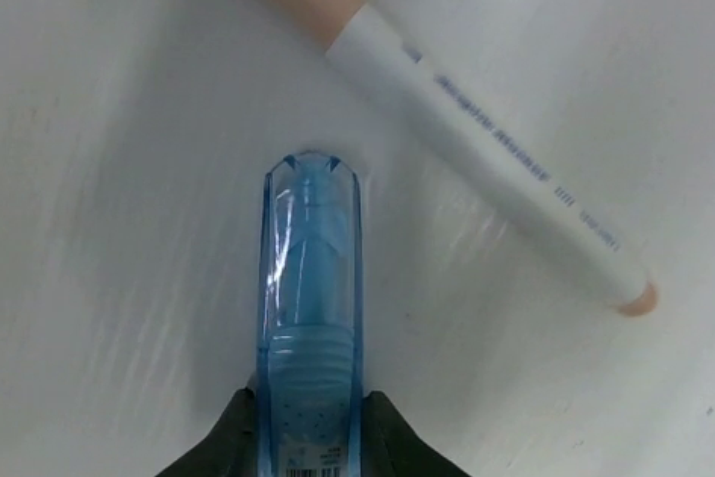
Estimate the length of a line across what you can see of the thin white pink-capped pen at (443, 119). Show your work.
Real span ≈ 1.2 cm
Edges: (426, 139), (467, 94)
Apparent span = sqrt((467 - 426)^2 + (139 - 94)^2) = 61 px
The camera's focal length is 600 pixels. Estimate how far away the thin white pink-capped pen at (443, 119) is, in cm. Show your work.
Depth = focal length * real span / apparent span = 600 * 1.2 / 61 = 11.8 cm
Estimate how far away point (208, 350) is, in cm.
14.4
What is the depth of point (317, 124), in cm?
12.6
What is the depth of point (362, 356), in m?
0.14
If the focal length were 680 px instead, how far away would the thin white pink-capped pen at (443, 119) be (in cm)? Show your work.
Depth = focal length * real span / apparent span = 680 * 1.2 / 61 = 13.4 cm
